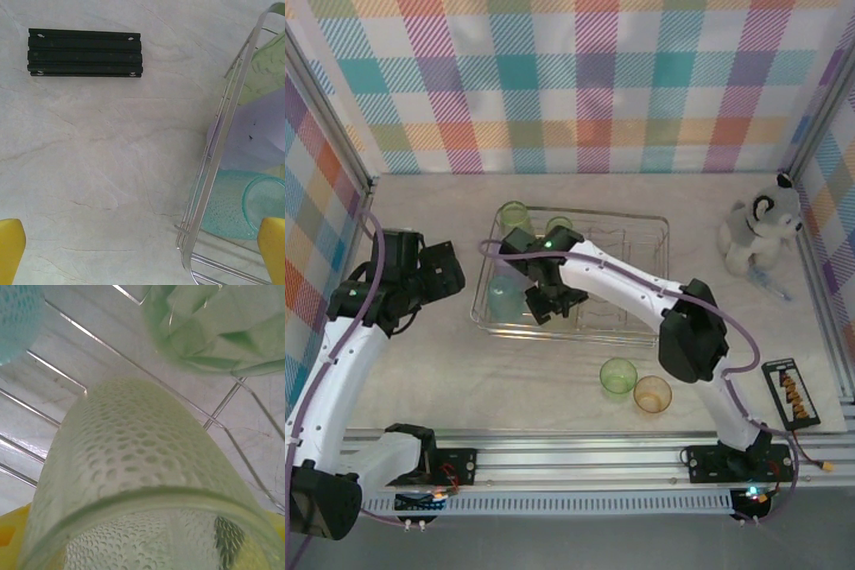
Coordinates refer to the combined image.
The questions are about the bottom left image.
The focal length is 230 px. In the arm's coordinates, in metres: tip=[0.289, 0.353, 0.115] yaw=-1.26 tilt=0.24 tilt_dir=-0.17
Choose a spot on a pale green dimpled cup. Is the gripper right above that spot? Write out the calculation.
Pale green dimpled cup: at (140, 481)
Going straight down, the gripper lands at: (126, 442)
Error right in the picture ≈ -0.004 m
Error up in the picture ≈ 0.032 m, ignoring height (the point only appears below the landing spot because of the viewpoint)
Picture right, in the arm's axes = (cos(yaw), sin(yaw)) = (cos(-1.26), sin(-1.26)) = (0.306, -0.952)
Picture up, in the arm's axes = (-sin(yaw), cos(yaw)) = (0.952, 0.306)
Move = error right · picture right + error up · picture up = -0.004 · (0.306, -0.952) + 0.032 · (0.952, 0.306) = (0.029, 0.014) m
Goal = tip + move = (0.289, 0.353) + (0.029, 0.014) = (0.318, 0.367) m
Distance to move = √(0.029² + 0.014²) = 0.032 m
Lined up (within 0.02 m)? 0.032 ≥ 0.02, so no
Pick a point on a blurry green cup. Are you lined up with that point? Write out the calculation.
Blurry green cup: at (229, 326)
Going straight down, the gripper lands at: (126, 442)
Error right in the picture ≈ 0.077 m
Error up in the picture ≈ 0.087 m
Picture right, in the arm's axes = (cos(yaw), sin(yaw)) = (cos(-1.26), sin(-1.26)) = (0.306, -0.952)
Picture up, in the arm's axes = (-sin(yaw), cos(yaw)) = (0.952, 0.306)
Move = error right · picture right + error up · picture up = 0.077 · (0.306, -0.952) + 0.087 · (0.952, 0.306) = (0.106, -0.047) m
Goal = tip + move = (0.289, 0.353) + (0.106, -0.047) = (0.395, 0.306) m
Distance to move = √(0.106² + (-0.047)²) = 0.116 m
Lined up (within 0.02 m)? 0.116 ≥ 0.02, so no
